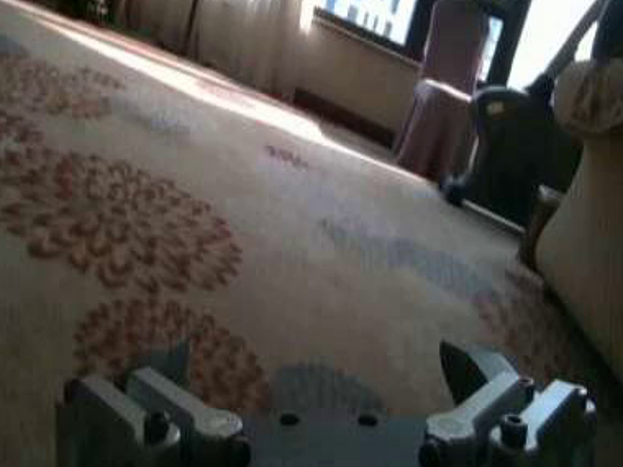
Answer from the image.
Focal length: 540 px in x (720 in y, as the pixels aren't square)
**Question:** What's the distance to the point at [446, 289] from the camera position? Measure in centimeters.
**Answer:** 161.4 centimeters.

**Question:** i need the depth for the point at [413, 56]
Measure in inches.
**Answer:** 147.1 inches.

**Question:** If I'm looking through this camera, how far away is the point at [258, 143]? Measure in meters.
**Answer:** 2.244 meters.

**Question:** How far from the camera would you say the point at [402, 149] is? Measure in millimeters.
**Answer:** 3219 millimeters.

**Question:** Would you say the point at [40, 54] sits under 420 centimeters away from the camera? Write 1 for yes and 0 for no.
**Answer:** 1

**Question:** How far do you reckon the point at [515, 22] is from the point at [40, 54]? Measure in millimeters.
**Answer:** 2971 millimeters.

